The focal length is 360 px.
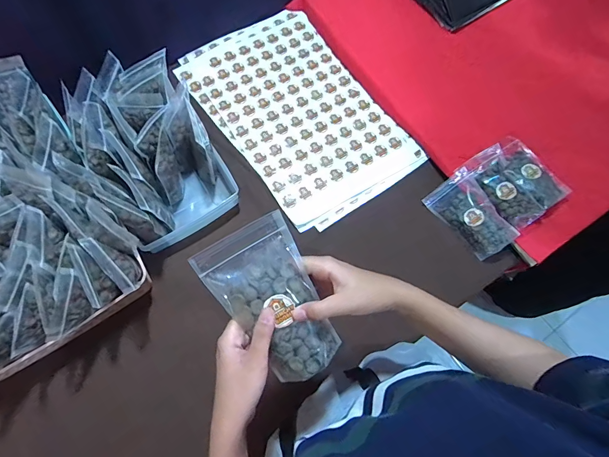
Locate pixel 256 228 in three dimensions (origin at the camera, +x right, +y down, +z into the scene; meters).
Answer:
(-0.050, 0.000, 0.368)

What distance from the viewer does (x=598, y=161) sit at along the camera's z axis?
85.1cm

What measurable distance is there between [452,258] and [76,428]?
2.560 ft

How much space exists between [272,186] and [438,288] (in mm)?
401

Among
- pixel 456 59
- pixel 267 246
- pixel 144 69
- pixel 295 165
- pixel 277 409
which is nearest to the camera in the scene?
pixel 267 246

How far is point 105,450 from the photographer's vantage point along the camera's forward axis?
665mm

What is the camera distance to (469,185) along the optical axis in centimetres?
72.6

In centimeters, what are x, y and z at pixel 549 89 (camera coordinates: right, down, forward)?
(56.3, -31.9, 85.3)

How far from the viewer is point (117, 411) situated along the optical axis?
698 mm

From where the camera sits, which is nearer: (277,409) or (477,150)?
(277,409)

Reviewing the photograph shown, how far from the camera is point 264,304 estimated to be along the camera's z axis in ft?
1.203

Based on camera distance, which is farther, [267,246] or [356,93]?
[356,93]

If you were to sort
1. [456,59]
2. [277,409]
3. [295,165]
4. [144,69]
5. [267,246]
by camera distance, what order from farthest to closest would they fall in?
[456,59] > [295,165] > [144,69] > [277,409] > [267,246]

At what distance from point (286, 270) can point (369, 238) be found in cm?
42.6

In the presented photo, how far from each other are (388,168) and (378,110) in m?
0.142

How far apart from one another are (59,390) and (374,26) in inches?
42.21

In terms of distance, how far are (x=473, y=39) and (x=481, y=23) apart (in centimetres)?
4.0

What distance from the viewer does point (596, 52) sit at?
87.6 centimetres

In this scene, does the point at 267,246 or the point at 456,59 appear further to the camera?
the point at 456,59

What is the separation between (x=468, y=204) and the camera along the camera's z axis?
717mm

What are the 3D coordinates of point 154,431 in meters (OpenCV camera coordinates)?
(-0.309, 0.419, 0.730)

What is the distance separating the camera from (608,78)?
84.7cm

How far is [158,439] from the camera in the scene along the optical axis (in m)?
0.728
